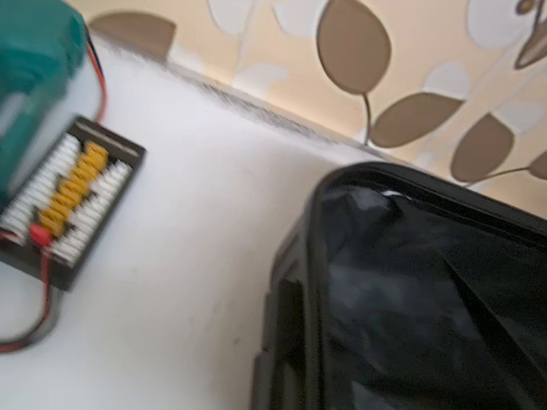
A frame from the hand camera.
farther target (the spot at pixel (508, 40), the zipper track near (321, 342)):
spot at pixel (508, 40)
